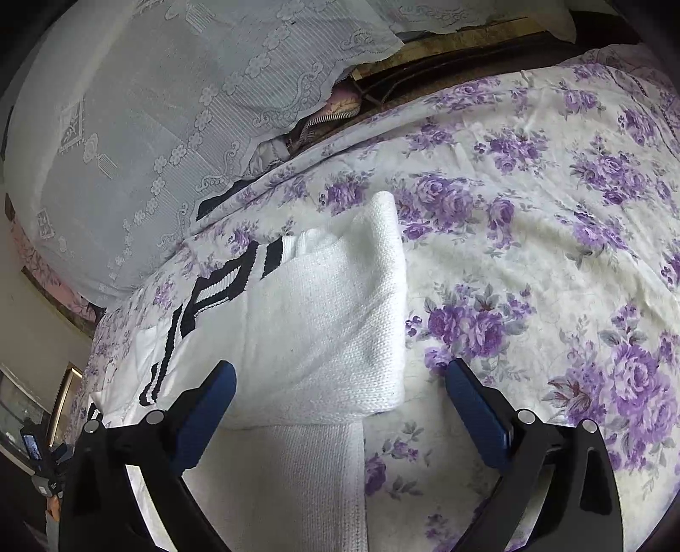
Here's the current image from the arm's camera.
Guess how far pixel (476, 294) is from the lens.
approx. 11.7 cm

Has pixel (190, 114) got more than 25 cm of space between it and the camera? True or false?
true

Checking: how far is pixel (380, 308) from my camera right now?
approx. 13.4 cm

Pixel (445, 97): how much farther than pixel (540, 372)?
approx. 9.9 cm

